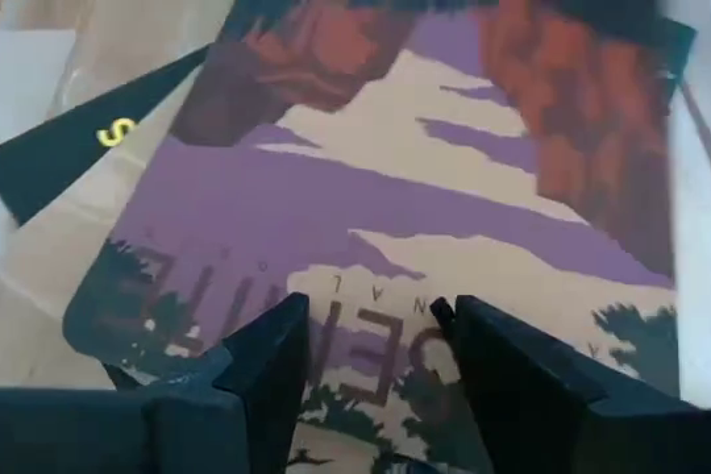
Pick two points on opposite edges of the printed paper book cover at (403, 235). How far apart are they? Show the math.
Physical size: about 16.4 cm
Endpoints: (111, 235), (669, 235)
Size in the image = 669 - 111 = 558 px
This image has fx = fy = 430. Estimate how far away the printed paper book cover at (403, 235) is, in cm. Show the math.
Depth = focal length * physical size / size in the image = 430 * 16.4 / 558 = 12.6 cm
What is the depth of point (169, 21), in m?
0.19
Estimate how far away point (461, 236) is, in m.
0.12
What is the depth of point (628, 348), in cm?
11.4
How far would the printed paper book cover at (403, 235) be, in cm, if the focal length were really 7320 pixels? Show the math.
Depth = focal length * physical size / size in the image = 7320 * 16.4 / 558 = 215.1 cm
